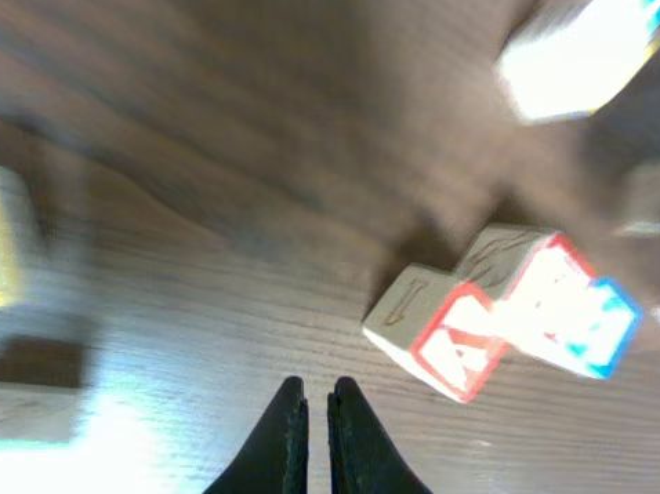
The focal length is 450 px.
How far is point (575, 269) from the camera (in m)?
0.16
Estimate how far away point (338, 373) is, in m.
0.16
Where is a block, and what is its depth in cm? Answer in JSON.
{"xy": [430, 320], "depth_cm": 13.7}
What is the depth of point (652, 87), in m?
0.21
